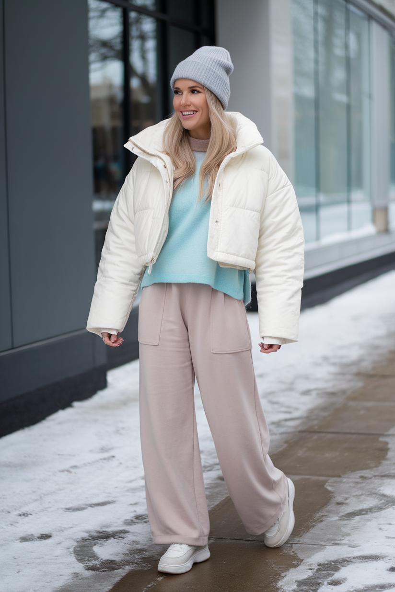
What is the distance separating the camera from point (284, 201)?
311cm

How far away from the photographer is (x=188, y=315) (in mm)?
3086

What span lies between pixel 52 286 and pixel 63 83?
152 centimetres

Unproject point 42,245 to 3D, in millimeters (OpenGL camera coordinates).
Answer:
(-1117, 362, -5496)

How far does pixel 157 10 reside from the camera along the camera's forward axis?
8656 mm

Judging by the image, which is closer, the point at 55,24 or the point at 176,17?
the point at 55,24

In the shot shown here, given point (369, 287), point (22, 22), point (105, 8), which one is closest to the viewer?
point (22, 22)

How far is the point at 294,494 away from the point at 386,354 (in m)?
4.35

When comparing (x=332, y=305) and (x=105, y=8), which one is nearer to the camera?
(x=105, y=8)

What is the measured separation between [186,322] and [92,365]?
10.2 ft

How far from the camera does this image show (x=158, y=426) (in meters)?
3.09

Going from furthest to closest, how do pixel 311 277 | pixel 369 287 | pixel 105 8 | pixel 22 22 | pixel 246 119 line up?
1. pixel 369 287
2. pixel 311 277
3. pixel 105 8
4. pixel 22 22
5. pixel 246 119

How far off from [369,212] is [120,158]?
5.44m

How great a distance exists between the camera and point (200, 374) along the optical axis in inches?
122

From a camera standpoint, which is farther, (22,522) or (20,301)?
(20,301)

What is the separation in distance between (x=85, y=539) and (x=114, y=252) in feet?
4.41

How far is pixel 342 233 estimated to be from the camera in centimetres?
1446

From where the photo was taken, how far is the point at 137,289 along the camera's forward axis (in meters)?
3.33

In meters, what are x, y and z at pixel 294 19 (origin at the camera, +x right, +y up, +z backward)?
(1.45, 4.13, -11.38)

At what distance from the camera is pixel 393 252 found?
55.1 feet

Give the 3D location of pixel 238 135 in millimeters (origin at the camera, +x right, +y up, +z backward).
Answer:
(165, 647, -3070)

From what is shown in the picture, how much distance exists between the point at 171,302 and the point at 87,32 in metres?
3.66

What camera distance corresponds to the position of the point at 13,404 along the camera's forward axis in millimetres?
5184
